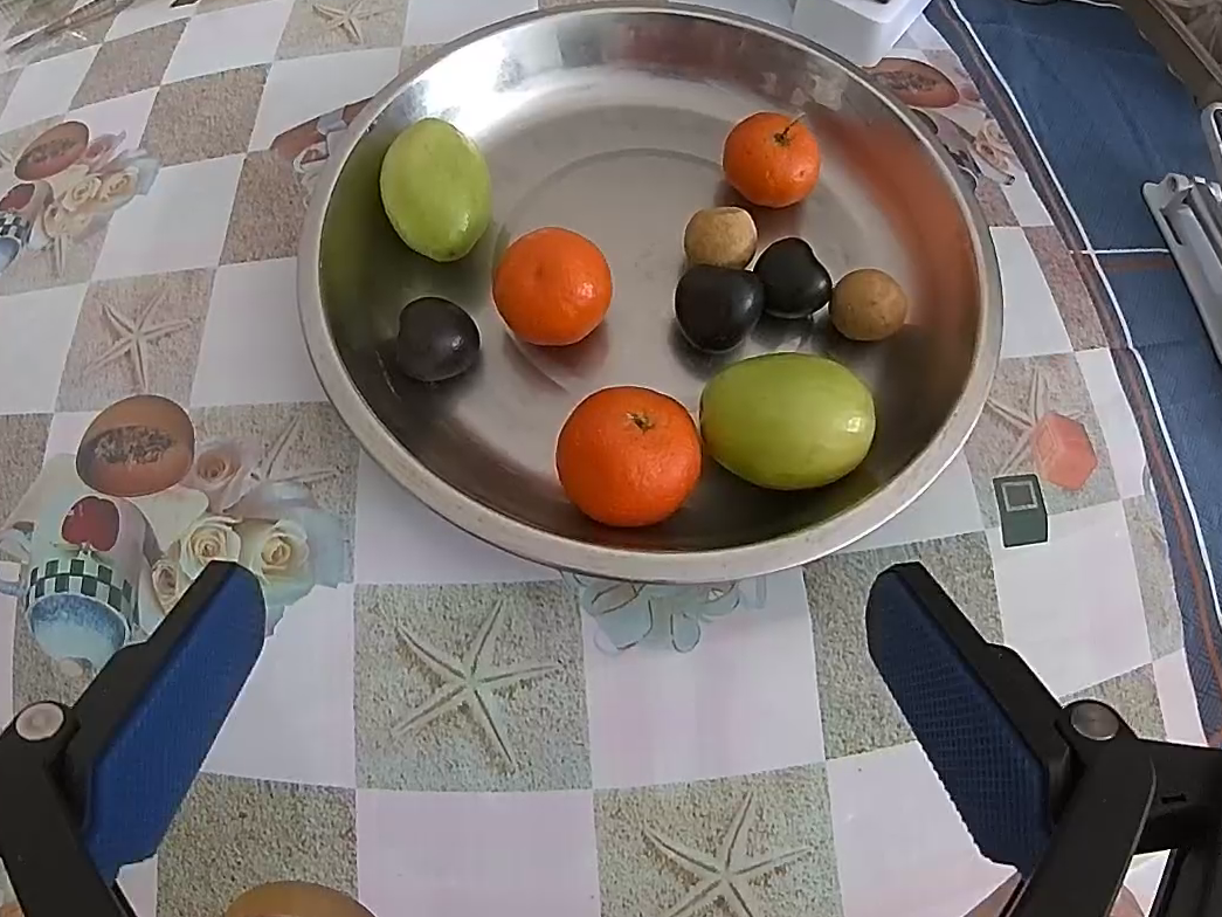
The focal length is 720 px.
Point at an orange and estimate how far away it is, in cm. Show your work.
Location: (625, 443)
Opposite edges: (556, 456), (701, 456)
Size in the image = 701 − 556 = 145 px
Real size ≈ 3.9 cm
Distance = focal length × real size ÷ size in the image = 720 × 3.9 ÷ 145 = 19.4 cm
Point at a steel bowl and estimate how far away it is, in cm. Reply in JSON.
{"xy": [599, 116], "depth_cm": 28.4}
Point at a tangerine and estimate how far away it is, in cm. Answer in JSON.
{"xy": [774, 158], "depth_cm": 24.0}
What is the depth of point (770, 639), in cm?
18.9
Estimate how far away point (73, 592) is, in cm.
19.4
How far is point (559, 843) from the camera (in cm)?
16.2
